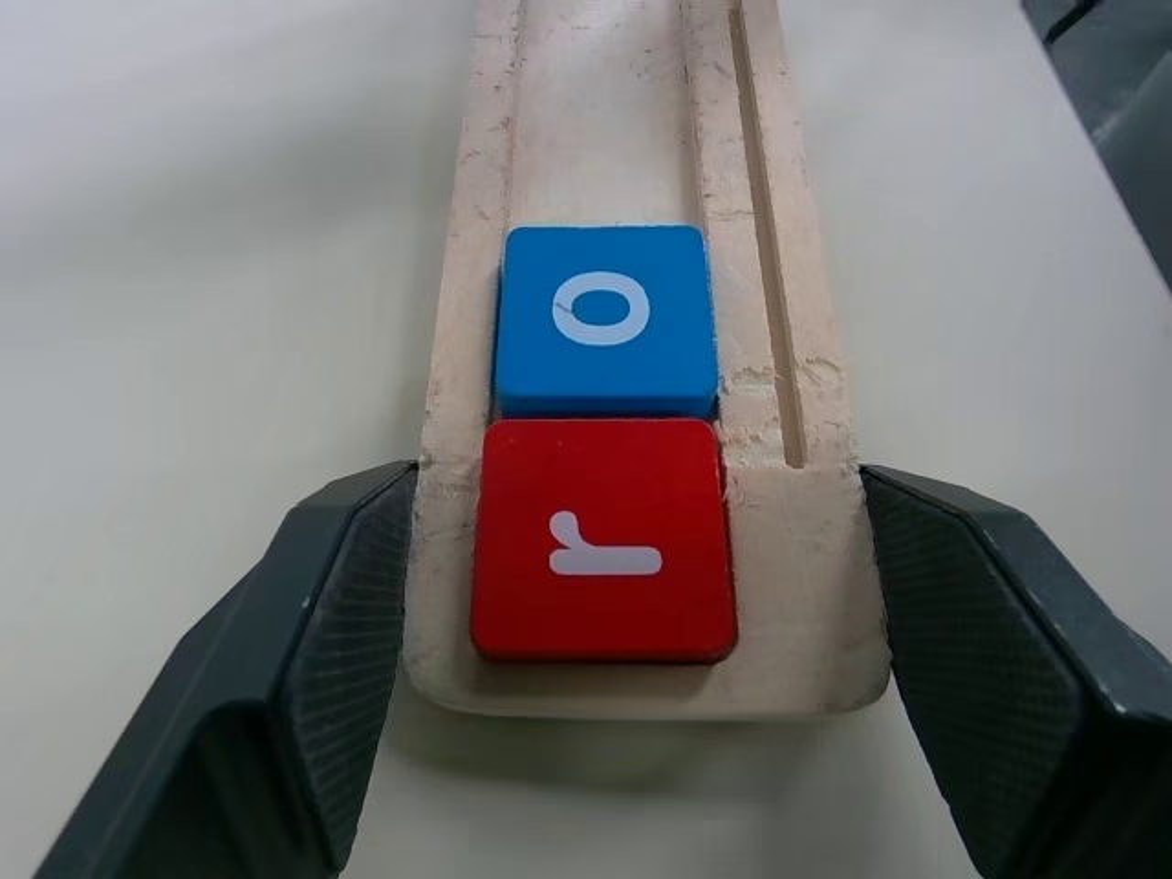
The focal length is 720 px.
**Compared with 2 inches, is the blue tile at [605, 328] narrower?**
yes

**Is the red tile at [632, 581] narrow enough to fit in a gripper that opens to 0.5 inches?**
no

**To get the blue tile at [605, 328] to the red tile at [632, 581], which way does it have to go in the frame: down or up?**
down

